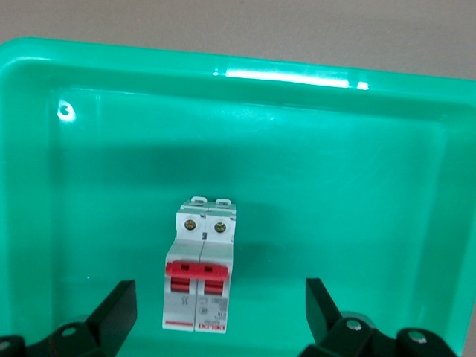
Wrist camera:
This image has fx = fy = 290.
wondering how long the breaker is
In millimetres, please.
I'd put the breaker at 86 mm.
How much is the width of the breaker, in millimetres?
Just about 35 mm.
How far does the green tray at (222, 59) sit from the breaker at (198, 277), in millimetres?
Straight line: 120 mm.
